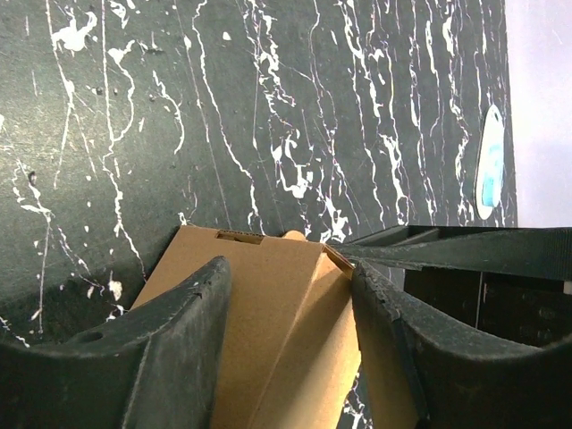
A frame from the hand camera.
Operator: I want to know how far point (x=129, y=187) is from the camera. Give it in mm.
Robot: 181
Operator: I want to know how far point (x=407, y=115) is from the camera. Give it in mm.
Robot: 371
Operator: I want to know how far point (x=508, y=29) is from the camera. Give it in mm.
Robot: 604
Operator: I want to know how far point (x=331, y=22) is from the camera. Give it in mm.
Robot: 283
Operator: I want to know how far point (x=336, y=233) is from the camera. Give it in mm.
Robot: 294
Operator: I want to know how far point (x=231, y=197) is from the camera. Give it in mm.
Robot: 223
